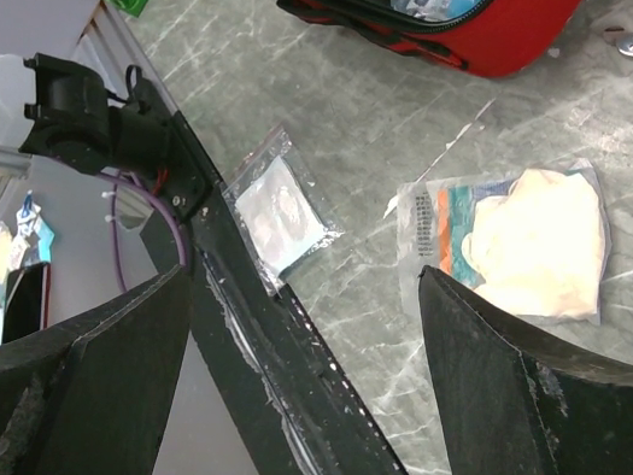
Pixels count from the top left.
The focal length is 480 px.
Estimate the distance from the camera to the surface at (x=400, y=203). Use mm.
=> About 343 mm.
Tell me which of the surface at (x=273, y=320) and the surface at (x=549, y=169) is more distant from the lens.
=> The surface at (x=273, y=320).
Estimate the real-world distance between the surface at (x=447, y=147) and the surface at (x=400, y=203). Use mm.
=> About 51 mm.
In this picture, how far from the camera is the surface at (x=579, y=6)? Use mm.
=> About 280 mm.
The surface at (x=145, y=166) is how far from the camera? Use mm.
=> About 492 mm.
